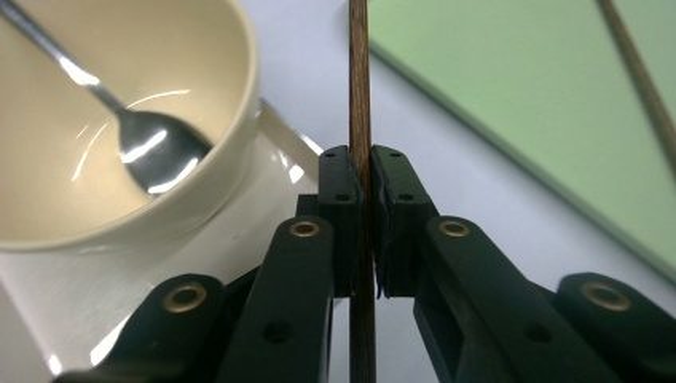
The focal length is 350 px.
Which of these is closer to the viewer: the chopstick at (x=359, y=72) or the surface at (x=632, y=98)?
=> the chopstick at (x=359, y=72)
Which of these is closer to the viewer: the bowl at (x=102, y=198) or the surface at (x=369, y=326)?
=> the surface at (x=369, y=326)
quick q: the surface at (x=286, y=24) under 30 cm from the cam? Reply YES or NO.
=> YES
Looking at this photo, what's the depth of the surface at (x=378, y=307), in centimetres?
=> 15.1 cm
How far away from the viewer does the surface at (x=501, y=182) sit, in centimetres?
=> 17.5 cm
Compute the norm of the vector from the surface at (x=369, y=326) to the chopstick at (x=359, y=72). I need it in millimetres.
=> 86 mm
